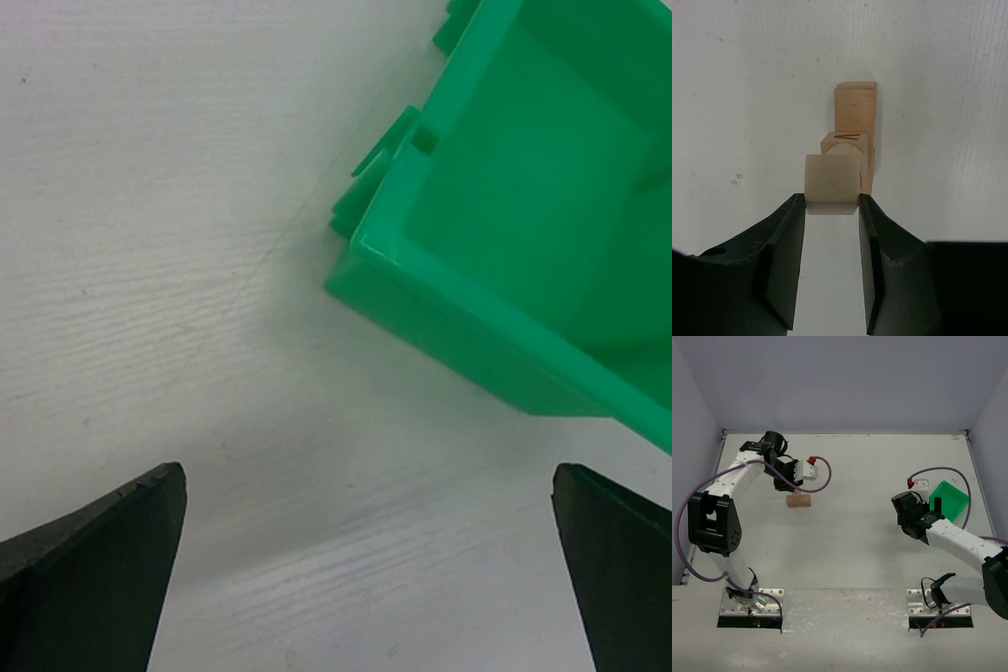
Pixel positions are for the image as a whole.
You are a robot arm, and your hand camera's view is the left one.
1. Relative to the TCP, is the bright green plastic bin located at [583, 222] off to the right?
Yep.
2. Estimate how much forward motion is left before the fingertips come level with the bright green plastic bin located at [583, 222]. Measure in centimetres. Leave out the unit.
14.0
